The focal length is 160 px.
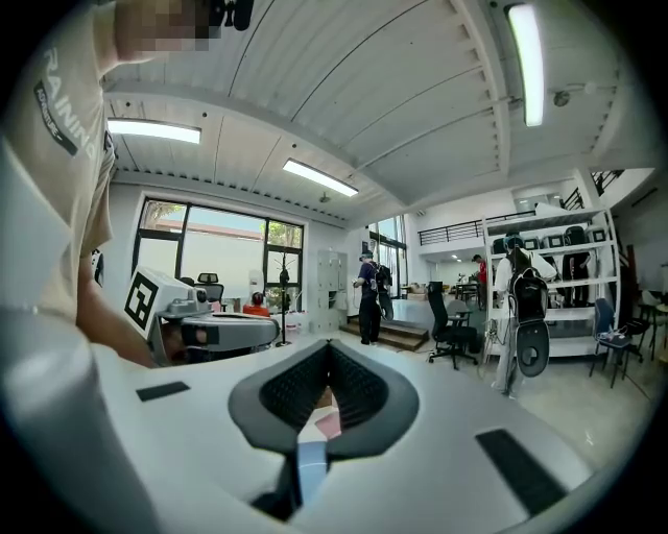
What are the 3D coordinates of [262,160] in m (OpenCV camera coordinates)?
(-1.022, -1.535, 1.981)

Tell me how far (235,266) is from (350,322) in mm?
2907

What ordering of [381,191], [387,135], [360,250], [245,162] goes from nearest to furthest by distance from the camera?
[387,135] → [245,162] → [381,191] → [360,250]

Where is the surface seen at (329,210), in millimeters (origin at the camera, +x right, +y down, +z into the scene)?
(-55, -1320, 3780)

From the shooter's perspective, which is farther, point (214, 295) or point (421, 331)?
point (421, 331)

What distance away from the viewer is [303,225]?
3.934 meters

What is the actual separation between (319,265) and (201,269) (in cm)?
242.3

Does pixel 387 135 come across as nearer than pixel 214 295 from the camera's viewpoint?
Yes

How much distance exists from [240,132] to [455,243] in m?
6.210

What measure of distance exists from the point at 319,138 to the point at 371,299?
8.130 ft

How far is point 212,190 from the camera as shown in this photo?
235.3cm

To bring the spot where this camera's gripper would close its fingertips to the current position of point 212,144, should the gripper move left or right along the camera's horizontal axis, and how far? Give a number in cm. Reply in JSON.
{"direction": "left", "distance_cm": 158.1}

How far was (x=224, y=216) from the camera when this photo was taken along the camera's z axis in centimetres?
289.5

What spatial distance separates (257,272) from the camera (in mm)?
2733

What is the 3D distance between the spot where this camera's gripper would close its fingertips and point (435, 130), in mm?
2359

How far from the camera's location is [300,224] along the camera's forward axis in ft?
12.761

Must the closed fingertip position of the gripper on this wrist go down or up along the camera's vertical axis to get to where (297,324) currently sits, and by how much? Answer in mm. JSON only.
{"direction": "down", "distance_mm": 1234}

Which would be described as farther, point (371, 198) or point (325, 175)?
point (371, 198)

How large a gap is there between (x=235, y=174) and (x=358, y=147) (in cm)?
203.8

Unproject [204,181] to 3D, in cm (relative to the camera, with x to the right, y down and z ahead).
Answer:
(-235.8, -151.0, 224.8)

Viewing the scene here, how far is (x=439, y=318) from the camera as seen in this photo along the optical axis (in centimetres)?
186.2

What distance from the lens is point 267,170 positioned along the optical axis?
7.344ft

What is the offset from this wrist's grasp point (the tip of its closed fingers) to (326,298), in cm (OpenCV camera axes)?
(-11.0, 72.2, 327.6)

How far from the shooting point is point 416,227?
5397 millimetres

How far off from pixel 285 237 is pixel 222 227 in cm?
142.2

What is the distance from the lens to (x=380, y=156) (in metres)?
1.843

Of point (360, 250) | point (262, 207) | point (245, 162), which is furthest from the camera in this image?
point (360, 250)
